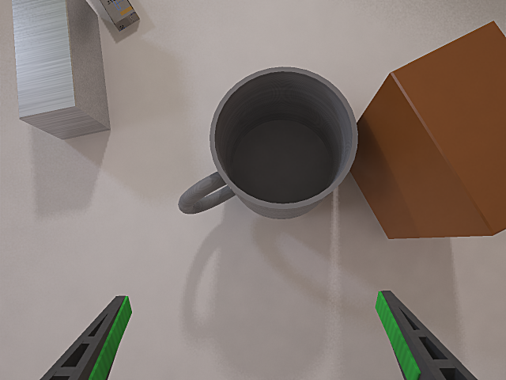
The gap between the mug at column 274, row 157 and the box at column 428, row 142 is 0.6 centimeters.
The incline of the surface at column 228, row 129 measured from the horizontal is 90 deg.
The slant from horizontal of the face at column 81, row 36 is 90 deg.
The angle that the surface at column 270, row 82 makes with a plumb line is 0 deg.
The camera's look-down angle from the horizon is 80 deg.
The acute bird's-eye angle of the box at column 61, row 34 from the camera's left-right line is 80 deg.
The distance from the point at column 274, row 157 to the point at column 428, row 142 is 13.8 centimeters.
